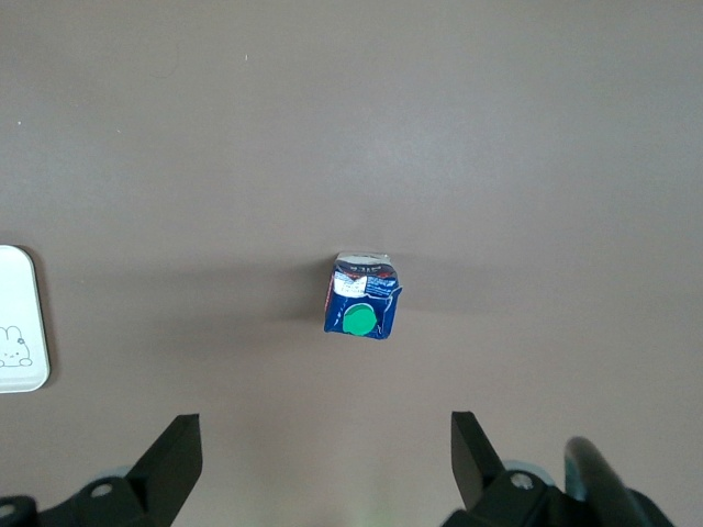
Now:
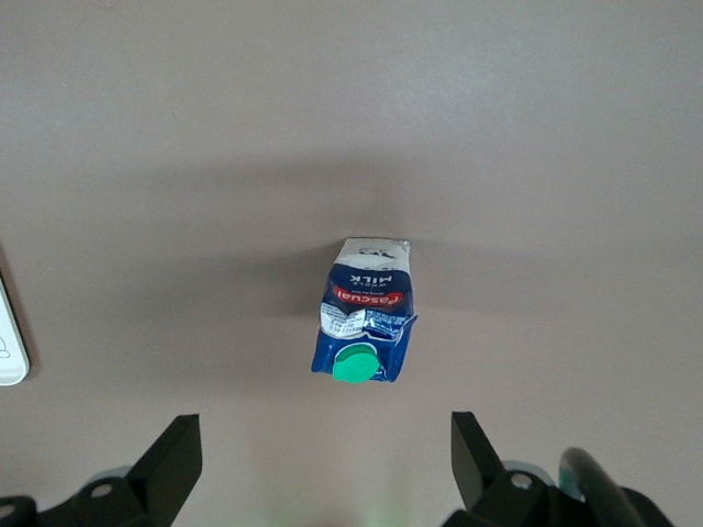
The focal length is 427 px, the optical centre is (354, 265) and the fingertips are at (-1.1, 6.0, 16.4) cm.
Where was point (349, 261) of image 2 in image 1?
[347, 259]
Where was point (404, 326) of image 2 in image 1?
[393, 293]
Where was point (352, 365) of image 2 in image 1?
[357, 318]
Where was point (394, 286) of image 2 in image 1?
[383, 270]
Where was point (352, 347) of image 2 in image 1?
[356, 306]
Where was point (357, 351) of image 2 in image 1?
[360, 308]
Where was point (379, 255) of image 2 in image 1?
[368, 257]
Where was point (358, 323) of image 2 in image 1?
[361, 286]
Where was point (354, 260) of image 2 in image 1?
[350, 259]
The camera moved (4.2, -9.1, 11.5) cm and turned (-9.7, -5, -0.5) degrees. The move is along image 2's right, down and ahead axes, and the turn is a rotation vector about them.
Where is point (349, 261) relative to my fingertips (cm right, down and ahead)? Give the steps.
Match in image 1: (347, 259)
Lens distortion: small
Without the rotation = (347, 259) rotated by (9.7, 5, 0.5) degrees = (385, 186)
Parallax in y = 186 - 261 = -75 px
Pixels from centre = 186 - 265 = -79 px
Depth = (focal length * move down - pixels from centre * move ahead) / parallax = (427 * (-9.1) - (-79) * 11.5) / (-75) = (-3885.7 - (-908.5)) / (-75) = -2977.2 / (-75) = 39.7 cm
Right of the camera = (x - centre x) * depth / focal length = (349 - 354) * 39.7 / 427 = -0.5 cm
Down from the camera = (y - centre y) * depth / focal length = (261 - 265) * 39.7 / 427 = -0.4 cm
From the fingertips = (right, down, depth) - fingertips = (-0.5, -0.4, 39.7) - (-1.1, 6.0, 16.4) = (0.6, -6.4, 23.3) cm
Between the fingers? no
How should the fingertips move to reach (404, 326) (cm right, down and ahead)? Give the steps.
Match in image 1: (393, 293)
Lens distortion: small
Without the rotation = (393, 293) rotated by (9.7, 5, 0.5) degrees = (431, 221)
Parallax in y = 221 - 326 = -105 px
Pixels from centre = 221 - 265 = -44 px
Depth = (focal length * move down - pixels from centre * move ahead) / parallax = (427 * (-9.1) - (-44) * 11.5) / (-105) = (-3885.7 - (-506)) / (-105) = -3379.7 / (-105) = 32.2 cm
Right of the camera = (x - centre x) * depth / focal length = (404 - 354) * 32.2 / 427 = 3.8 cm
Down from the camera = (y - centre y) * depth / focal length = (326 - 265) * 32.2 / 427 = 4.6 cm
From the fingertips = (right, down, depth) - fingertips = (3.8, 4.6, 32.2) - (-1.1, 6.0, 16.4) = (4.9, -1.4, 15.8) cm
Between the fingers? no
